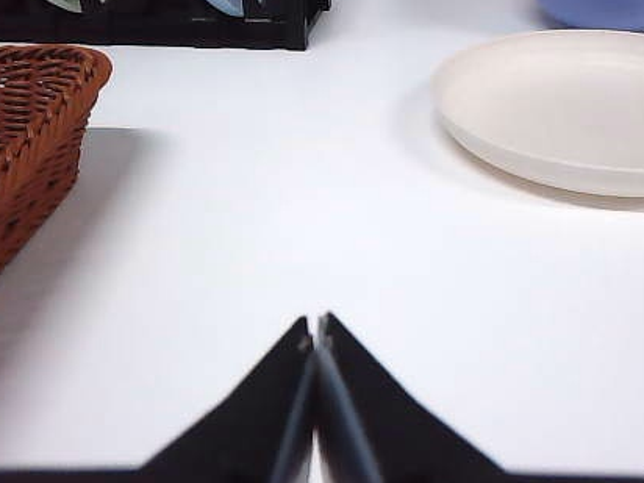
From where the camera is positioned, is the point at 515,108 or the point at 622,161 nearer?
the point at 622,161

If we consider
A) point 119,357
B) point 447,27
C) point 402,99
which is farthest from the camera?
point 447,27

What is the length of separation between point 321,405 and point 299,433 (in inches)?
0.50

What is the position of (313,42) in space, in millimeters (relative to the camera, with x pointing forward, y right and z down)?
(586, -7, -168)

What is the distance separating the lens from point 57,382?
282 mm

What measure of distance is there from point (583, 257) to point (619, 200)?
58 millimetres

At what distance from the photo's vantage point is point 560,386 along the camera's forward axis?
0.270 metres

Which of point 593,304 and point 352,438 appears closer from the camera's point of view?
point 352,438

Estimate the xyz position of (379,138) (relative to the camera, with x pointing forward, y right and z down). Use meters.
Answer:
(0.439, 0.036, -0.065)

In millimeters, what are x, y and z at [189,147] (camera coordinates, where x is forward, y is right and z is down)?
(438, -83, -59)

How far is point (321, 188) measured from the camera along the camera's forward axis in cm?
39.4

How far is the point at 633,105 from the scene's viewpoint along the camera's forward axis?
17.62 inches

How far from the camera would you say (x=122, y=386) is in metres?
0.279

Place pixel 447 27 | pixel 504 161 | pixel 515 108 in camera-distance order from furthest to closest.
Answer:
pixel 447 27
pixel 515 108
pixel 504 161

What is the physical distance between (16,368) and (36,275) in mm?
61

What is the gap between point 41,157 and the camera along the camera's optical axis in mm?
313

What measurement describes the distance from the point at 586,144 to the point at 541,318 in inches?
6.20

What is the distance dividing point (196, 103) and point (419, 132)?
0.161 m

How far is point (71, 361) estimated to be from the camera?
290 millimetres

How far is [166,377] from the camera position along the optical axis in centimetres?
28.2

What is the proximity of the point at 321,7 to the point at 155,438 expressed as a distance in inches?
19.21

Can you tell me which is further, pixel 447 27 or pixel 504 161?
pixel 447 27

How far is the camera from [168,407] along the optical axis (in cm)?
27.0
